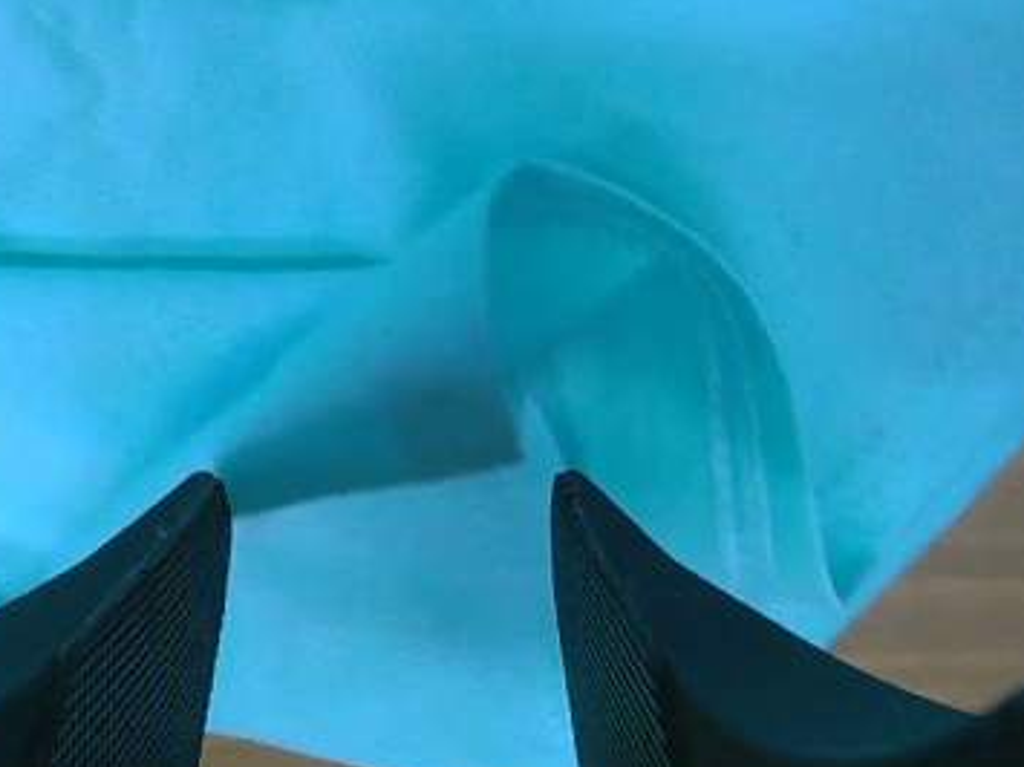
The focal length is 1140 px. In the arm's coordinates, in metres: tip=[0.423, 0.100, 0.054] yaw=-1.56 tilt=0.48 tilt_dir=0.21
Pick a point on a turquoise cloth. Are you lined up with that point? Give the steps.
Turquoise cloth: pixel (385, 85)
Going straight down, the gripper lands at: (410, 400)
Gap right in the picture: about -0.002 m
Gap up in the picture: about 0.047 m
Picture right, in the arm's axes = (cos(yaw), sin(yaw)) = (cos(-1.56), sin(-1.56)) = (0.011, -1.000)
Picture up, in the arm's axes = (-sin(yaw), cos(yaw)) = (1.000, 0.011)
Move = gap right * picture right + gap up * picture up = -0.002 * (0.011, -1.000) + 0.047 * (1.000, 0.011) = (0.047, 0.003) m
Goal = tip + move = (0.423, 0.100) + (0.047, 0.003) = (0.470, 0.103) m
Distance to move = sqrt(0.047^2 + 0.003^2) = 0.047 m
Lined up (within 0.02 m)? 0.047 >= 0.02, so no
